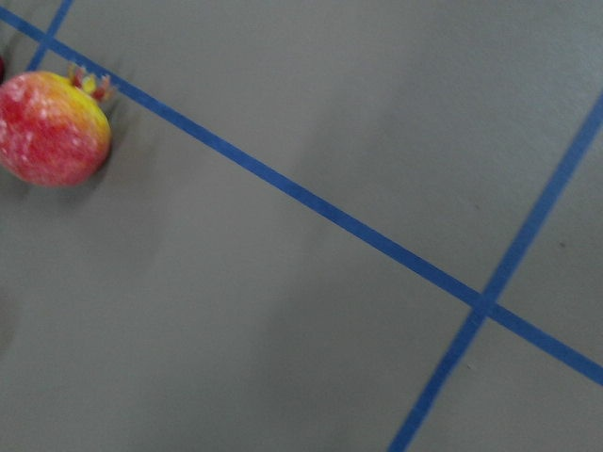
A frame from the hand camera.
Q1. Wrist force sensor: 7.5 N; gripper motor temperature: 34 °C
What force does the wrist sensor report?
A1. 7.5 N

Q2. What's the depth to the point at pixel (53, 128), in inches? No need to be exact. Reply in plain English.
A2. The depth is 11in.

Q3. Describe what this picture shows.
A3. A red and yellow fruit that looks like a pomegranate sits near the left edge of a grey surface crossed by blue lines.

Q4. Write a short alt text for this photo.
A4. A pomegranate-like fruit on a grey surface marked with blue lines.

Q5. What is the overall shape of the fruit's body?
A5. Roughly round

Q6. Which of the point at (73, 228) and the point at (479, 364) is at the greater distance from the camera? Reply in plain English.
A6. I'd go with the point at (73, 228).

